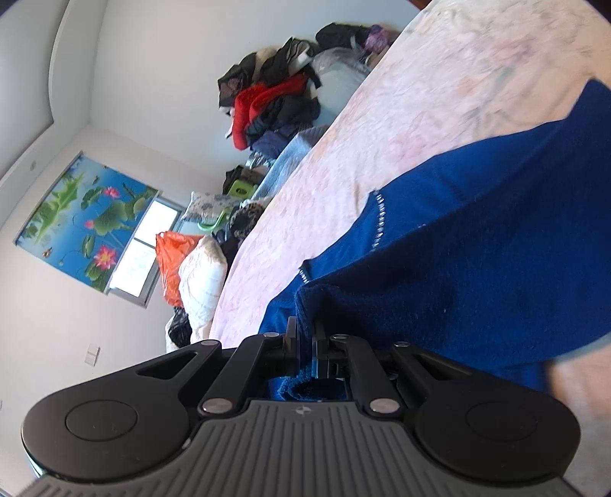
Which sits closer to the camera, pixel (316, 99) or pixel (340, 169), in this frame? pixel (340, 169)
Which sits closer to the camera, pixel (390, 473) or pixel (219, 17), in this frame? pixel (390, 473)
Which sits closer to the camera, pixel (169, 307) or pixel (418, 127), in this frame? pixel (418, 127)
